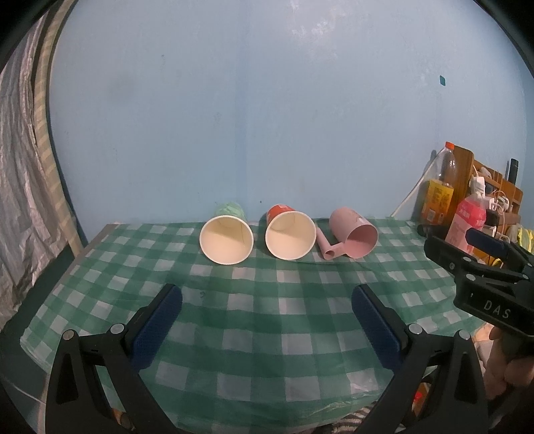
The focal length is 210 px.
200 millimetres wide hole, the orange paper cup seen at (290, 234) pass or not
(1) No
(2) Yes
2
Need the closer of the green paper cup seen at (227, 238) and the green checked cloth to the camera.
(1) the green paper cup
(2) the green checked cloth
2
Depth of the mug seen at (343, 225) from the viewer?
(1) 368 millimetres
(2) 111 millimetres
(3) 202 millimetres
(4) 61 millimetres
1
